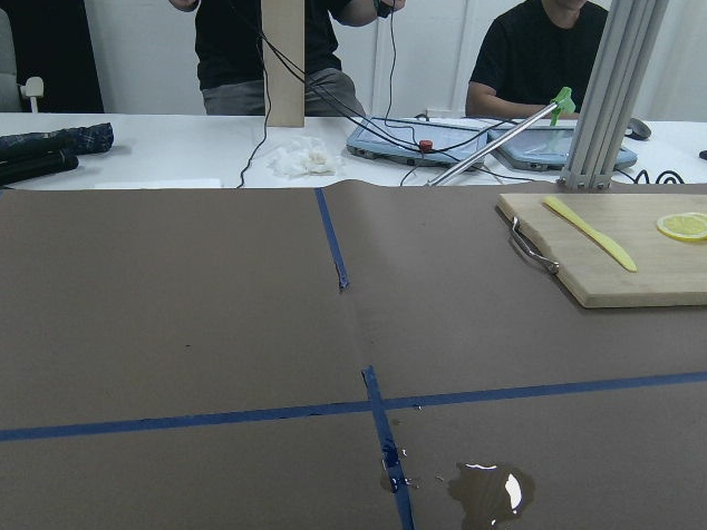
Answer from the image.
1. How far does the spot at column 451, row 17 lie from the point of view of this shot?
About 2455 millimetres
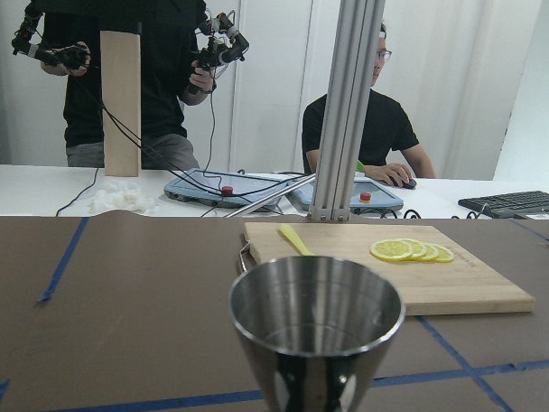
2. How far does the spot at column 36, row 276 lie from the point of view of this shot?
About 482 millimetres
